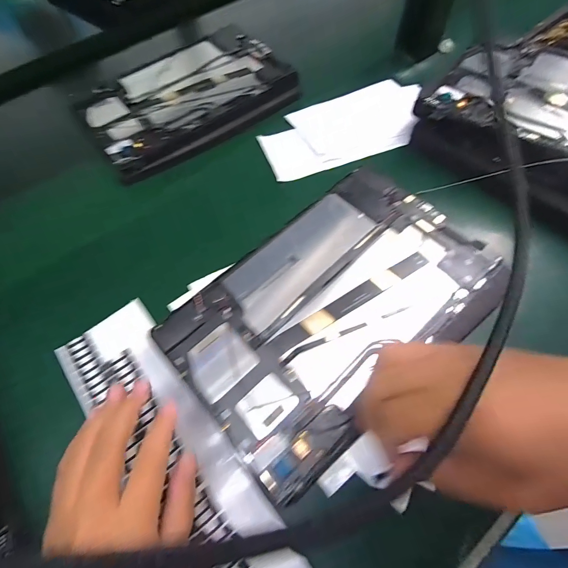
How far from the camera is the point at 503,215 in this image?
12.86 inches

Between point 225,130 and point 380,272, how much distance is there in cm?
24.8

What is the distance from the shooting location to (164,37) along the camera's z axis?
85.2 centimetres

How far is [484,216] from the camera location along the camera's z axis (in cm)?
34.0

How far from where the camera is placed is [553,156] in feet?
0.93

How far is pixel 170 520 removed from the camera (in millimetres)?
181

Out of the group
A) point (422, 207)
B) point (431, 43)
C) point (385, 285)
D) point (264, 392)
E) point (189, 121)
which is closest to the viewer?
point (264, 392)

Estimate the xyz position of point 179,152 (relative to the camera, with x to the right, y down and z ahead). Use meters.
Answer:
(-0.116, -0.146, 0.370)

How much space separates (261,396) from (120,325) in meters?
0.14

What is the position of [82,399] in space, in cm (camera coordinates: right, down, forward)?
(-15.3, 8.7, 25.1)

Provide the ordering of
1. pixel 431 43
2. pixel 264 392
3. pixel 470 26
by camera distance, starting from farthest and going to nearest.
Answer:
pixel 470 26, pixel 431 43, pixel 264 392

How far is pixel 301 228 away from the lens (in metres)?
0.29

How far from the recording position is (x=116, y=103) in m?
0.39

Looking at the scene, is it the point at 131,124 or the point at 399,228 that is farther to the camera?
the point at 131,124

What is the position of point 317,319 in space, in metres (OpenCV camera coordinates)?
(0.025, 0.026, 0.249)

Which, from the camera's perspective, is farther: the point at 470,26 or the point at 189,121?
the point at 470,26

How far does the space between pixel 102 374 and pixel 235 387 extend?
0.376 ft

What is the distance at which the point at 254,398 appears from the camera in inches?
8.92

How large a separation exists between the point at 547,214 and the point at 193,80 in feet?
1.35

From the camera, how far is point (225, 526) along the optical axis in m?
0.21

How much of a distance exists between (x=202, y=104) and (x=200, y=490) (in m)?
0.38

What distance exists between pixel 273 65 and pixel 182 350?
373 millimetres

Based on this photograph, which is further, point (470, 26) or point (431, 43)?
point (470, 26)
